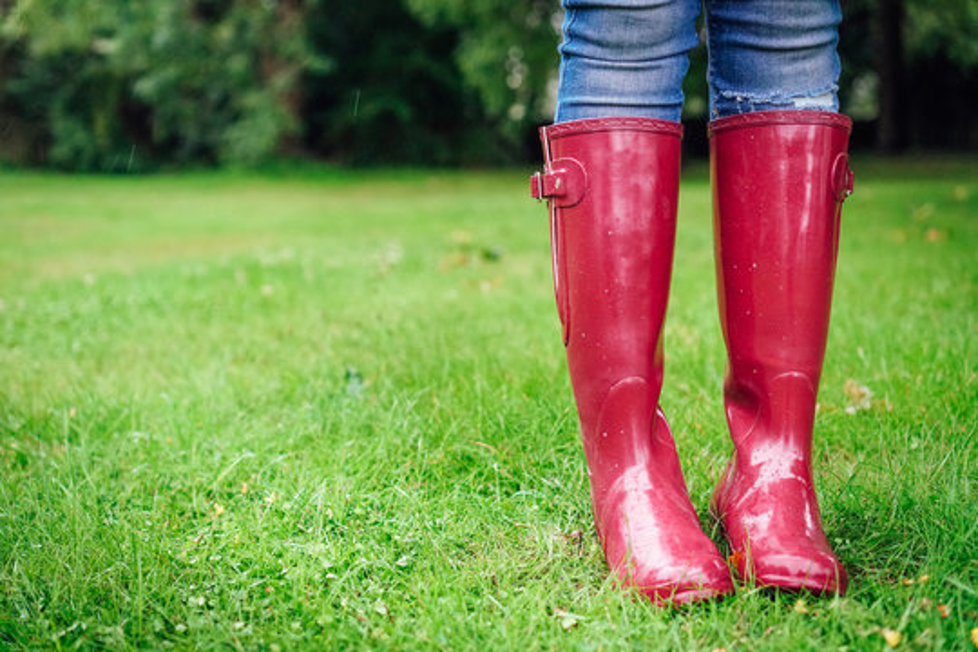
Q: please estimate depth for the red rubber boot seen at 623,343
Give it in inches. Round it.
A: 41 inches
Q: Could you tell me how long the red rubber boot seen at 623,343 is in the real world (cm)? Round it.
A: 40 centimetres
